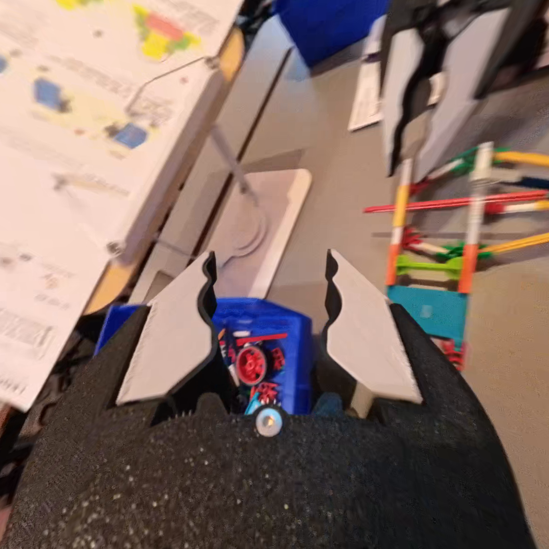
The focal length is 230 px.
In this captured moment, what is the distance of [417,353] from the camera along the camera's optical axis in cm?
7.1

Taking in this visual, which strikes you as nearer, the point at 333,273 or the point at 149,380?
the point at 149,380

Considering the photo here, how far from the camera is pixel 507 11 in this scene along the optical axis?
0.13 metres

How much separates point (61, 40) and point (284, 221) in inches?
11.21

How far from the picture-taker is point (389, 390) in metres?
0.06

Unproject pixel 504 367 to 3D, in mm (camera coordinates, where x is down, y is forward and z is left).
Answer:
(70, 172, -172)

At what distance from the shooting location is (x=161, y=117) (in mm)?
227

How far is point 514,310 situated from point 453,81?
174 millimetres

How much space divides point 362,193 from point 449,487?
28.9cm

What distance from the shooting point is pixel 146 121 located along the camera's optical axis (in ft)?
0.74

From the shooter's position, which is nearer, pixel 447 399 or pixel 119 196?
pixel 447 399

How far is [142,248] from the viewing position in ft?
0.74

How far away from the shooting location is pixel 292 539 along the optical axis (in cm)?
3.7

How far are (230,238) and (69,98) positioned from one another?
9.12 inches

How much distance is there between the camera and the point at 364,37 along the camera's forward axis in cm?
37.1

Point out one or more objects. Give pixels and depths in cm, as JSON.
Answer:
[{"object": "red wheel", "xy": [250, 360], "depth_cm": 26.6}, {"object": "large illustrated instruction sheet", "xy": [75, 119], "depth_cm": 21.6}]

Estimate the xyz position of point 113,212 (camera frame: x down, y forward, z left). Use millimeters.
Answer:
(-59, 218, 152)

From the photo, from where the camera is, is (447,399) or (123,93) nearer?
(447,399)
